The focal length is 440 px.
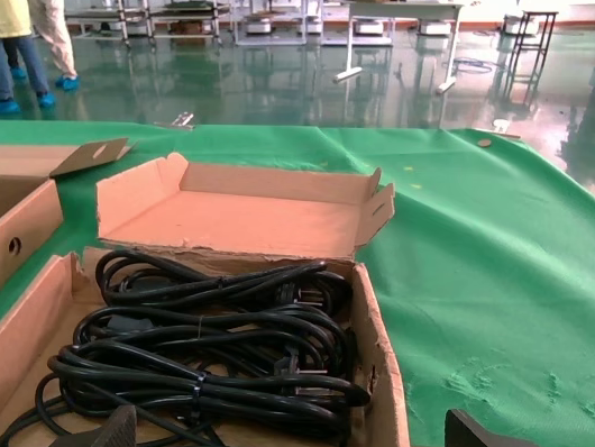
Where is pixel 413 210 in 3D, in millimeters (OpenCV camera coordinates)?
(126, -14, 488)

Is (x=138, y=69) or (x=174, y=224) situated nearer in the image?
(x=174, y=224)

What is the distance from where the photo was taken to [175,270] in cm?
33.7

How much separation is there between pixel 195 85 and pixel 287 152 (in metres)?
3.213

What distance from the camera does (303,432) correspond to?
0.843 feet

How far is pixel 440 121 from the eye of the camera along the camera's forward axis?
282.2 centimetres

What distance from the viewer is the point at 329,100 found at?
321.8cm

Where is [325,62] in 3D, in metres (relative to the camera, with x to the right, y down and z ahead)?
(0.248, -1.472, 4.085)

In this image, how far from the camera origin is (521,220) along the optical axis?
0.475 m

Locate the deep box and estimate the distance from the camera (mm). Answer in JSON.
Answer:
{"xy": [381, 382], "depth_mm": 242}

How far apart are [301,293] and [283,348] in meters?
0.052

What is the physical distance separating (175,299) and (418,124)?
2.709 m

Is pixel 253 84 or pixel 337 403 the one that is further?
pixel 253 84

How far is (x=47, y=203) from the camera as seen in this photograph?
1.420 ft

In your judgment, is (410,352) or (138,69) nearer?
(410,352)

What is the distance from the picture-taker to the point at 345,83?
3560 millimetres

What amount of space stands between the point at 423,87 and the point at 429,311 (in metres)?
3.388

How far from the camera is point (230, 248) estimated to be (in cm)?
38.4
